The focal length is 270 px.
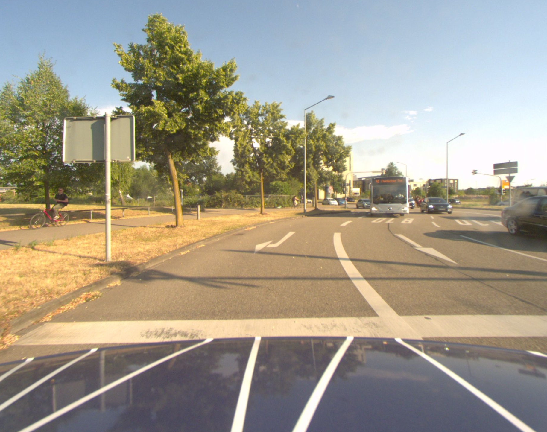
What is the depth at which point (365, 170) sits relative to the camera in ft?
135

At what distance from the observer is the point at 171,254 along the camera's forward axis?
7333mm

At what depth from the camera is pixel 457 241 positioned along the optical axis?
9.70 m

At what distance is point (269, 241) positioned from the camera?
1013 cm

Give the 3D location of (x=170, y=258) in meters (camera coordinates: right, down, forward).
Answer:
(-2.69, 1.09, 6.99)

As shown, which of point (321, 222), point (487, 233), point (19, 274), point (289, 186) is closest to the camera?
point (19, 274)

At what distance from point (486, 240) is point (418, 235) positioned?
2.05 metres

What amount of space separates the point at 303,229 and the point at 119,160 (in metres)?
9.33

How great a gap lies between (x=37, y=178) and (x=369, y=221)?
1814 centimetres

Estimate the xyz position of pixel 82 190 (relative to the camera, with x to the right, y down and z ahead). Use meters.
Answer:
(-11.62, -1.56, 15.80)

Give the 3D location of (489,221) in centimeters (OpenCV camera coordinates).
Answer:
(1205, 29, 1609)

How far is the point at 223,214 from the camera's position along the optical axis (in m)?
23.1

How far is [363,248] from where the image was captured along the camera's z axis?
8614 mm

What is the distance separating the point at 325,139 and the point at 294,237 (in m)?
20.1

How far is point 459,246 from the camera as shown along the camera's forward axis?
8.73 m

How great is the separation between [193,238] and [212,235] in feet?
3.00

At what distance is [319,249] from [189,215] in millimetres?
14821

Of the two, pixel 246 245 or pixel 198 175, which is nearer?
pixel 246 245

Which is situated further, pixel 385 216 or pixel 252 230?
pixel 385 216

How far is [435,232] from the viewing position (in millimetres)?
12162

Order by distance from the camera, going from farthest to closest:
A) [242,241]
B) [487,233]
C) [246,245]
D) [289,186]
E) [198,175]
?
1. [289,186]
2. [198,175]
3. [487,233]
4. [242,241]
5. [246,245]

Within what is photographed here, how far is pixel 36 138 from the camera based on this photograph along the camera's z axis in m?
12.2

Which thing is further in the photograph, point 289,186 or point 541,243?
point 289,186
